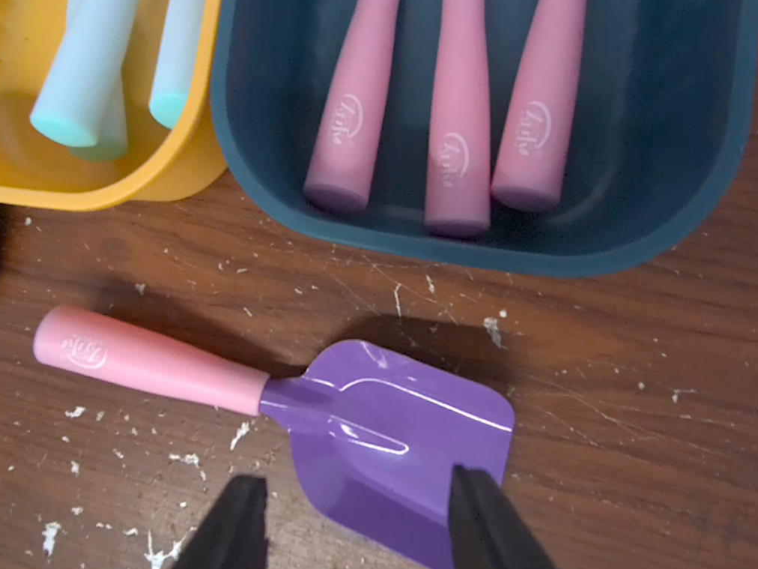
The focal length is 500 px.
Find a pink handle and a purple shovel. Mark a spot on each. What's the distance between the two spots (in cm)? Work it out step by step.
Pink handle: pixel (95, 346), depth ≈ 22.0 cm
Purple shovel: pixel (380, 417), depth ≈ 20.7 cm
Gap in the image plane ≈ 12.6 cm
Depth gap = 22.0 − 20.7 = 1.3 cm
Total distance = √(gap in the image plane² + depth gap²) = √(12.6² + 1.3²) = 12.7 cm
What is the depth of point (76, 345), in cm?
22.0
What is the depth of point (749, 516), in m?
0.190
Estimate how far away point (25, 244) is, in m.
0.265
